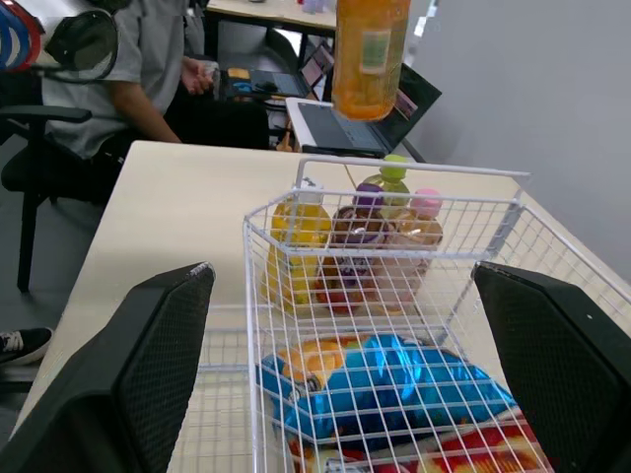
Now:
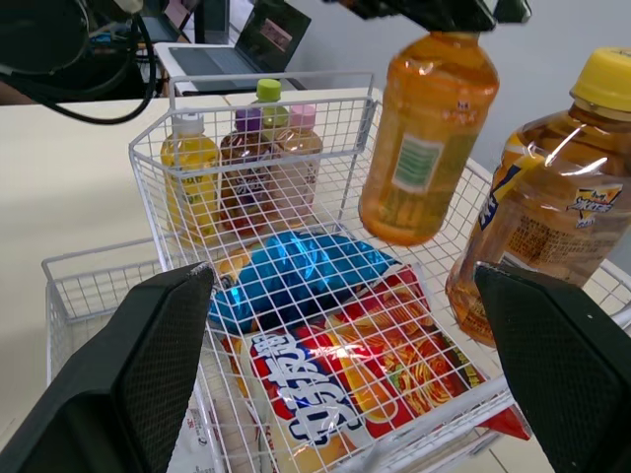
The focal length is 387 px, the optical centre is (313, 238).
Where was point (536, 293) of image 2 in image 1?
on the gripper
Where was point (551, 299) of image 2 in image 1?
on the gripper
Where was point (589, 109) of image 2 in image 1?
out of view
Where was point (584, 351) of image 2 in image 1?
on the gripper
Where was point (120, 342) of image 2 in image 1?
on the gripper
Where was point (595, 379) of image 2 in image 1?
on the gripper
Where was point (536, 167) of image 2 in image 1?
out of view
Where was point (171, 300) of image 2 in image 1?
on the gripper
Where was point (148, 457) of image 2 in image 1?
on the gripper
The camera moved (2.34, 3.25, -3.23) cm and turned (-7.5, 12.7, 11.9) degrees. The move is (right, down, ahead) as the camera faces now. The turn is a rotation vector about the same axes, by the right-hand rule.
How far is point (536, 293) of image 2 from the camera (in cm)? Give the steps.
Match in image 1: it moves with the camera, so can't triangulate
Depth by eye: about 7.6 cm
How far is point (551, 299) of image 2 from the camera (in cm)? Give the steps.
Match in image 1: it moves with the camera, so can't triangulate
Depth by eye: about 7.2 cm
